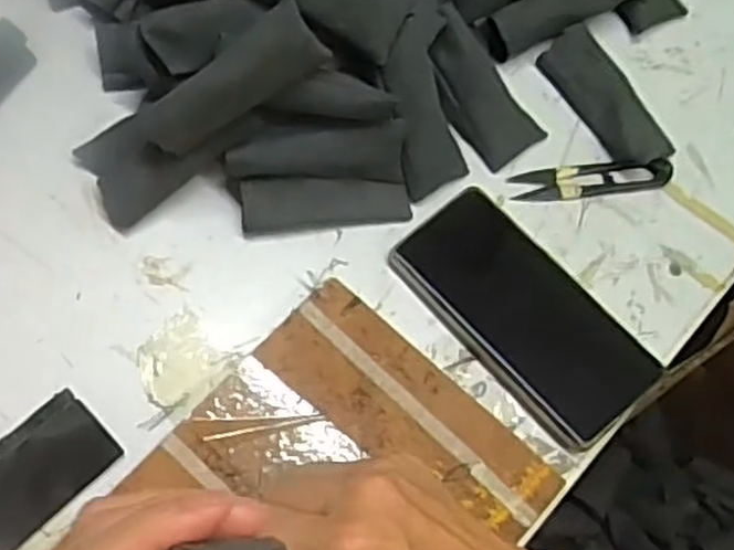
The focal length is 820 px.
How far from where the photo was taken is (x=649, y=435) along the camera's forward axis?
0.975 m

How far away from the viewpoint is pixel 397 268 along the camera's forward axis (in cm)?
50.1

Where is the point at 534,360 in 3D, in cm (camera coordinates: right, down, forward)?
(10.1, 5.3, 50.4)

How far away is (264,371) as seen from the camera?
46.0 cm

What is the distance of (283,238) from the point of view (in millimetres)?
502

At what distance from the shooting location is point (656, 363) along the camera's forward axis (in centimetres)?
47.9

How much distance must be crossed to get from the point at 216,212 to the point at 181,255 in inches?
1.39

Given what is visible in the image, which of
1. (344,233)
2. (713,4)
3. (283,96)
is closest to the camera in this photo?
(283,96)

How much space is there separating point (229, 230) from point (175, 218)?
0.034 m

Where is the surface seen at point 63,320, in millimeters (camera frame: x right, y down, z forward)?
(-180, 27, 471)

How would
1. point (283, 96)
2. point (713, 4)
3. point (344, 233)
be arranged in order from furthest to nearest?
1. point (713, 4)
2. point (344, 233)
3. point (283, 96)

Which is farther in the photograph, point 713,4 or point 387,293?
point 713,4

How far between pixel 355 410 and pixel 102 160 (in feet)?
0.714

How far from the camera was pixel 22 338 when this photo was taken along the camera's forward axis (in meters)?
0.464

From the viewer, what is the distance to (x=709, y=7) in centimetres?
58.9

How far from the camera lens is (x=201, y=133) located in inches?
18.03

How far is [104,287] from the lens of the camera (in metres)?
0.481

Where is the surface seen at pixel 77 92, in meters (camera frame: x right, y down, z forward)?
(-0.188, -0.118, 0.526)

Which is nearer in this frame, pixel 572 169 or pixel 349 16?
pixel 349 16

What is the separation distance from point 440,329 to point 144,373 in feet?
0.575

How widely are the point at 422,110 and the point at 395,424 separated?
0.184 metres

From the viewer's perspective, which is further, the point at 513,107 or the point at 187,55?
the point at 513,107

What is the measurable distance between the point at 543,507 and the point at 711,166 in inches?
9.85
